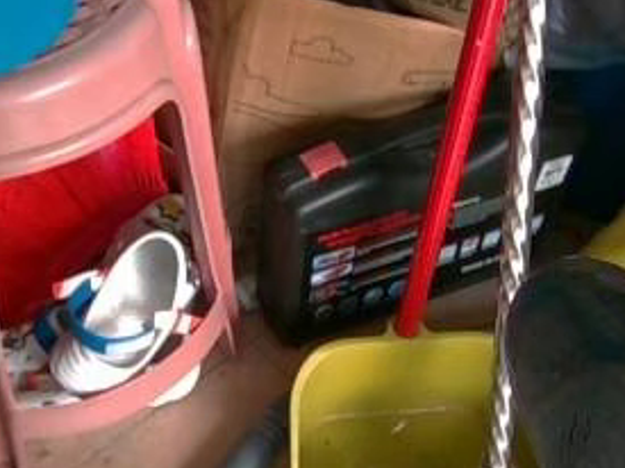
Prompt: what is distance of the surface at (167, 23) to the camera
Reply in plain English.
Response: Relative to the camera, the surface at (167, 23) sits at a depth of 727 millimetres.

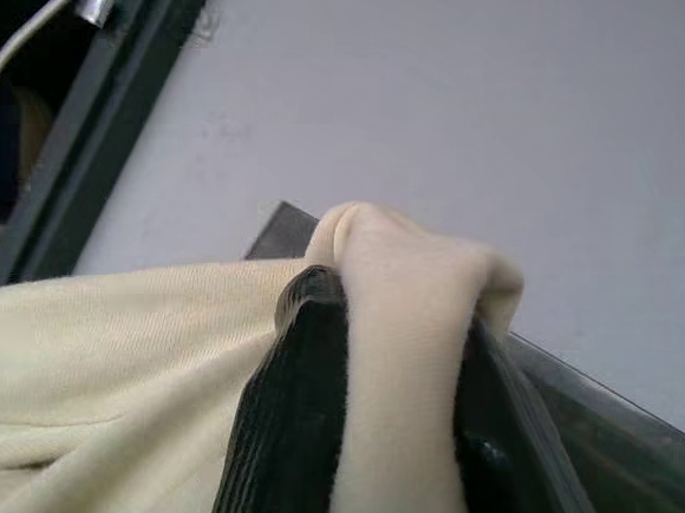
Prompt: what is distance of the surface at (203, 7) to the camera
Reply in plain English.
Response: Relative to the camera, the surface at (203, 7) sits at a depth of 641 millimetres.

